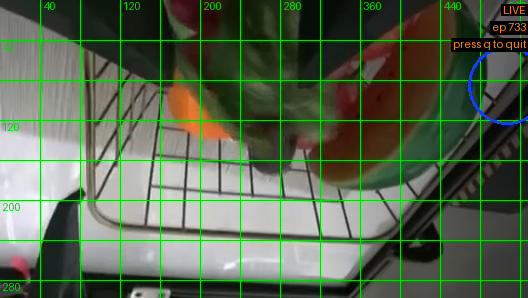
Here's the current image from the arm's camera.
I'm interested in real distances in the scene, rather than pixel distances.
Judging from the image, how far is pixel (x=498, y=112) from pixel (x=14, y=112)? 0.454 meters
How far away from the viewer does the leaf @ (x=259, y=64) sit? 0.123 meters
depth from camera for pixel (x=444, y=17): 0.198 meters
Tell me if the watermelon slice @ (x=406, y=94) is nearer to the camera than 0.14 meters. No
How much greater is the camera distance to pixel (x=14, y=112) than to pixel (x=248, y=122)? 0.186 meters
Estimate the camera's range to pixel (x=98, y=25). 0.068 meters
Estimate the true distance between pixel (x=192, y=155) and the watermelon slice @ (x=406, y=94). 0.219 meters
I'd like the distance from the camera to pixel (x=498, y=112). 0.381 meters
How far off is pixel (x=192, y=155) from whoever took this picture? 0.367 meters
